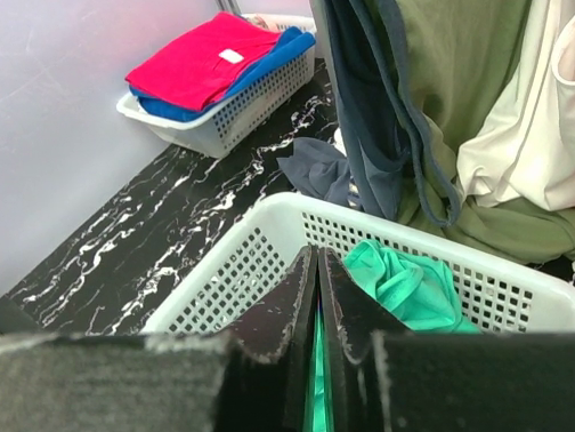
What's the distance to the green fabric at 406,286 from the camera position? Roughly 0.356 m from the viewpoint.
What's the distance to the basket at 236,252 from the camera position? Roughly 0.502 m from the viewpoint.
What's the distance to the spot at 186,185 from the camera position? Roughly 0.775 m from the viewpoint.
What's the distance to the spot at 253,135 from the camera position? Roughly 0.814 m from the viewpoint.
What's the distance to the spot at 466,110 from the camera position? Roughly 0.471 m from the viewpoint.
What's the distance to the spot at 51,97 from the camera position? Roughly 0.764 m from the viewpoint.
